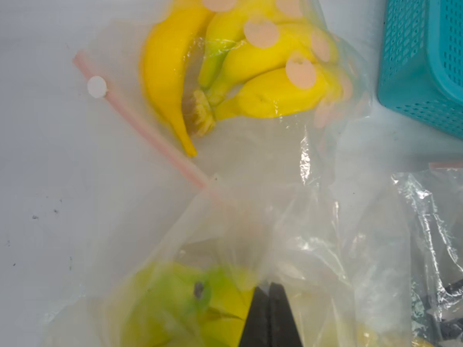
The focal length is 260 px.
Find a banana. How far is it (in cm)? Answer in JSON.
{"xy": [248, 61], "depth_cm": 18.2}
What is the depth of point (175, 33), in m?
0.184
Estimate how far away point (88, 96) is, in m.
0.216
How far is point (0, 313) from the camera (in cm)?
17.8
